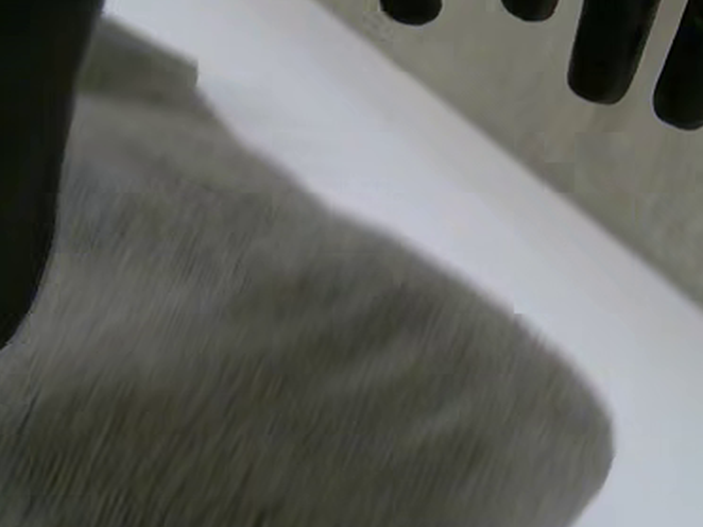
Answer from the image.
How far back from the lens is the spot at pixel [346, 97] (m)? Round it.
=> 0.60m
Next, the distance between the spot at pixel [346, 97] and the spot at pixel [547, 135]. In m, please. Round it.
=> 0.20m
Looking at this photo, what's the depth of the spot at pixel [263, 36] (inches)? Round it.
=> 25in
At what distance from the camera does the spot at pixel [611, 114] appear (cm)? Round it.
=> 64cm
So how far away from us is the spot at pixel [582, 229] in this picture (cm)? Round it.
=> 63cm
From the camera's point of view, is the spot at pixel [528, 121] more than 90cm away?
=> no
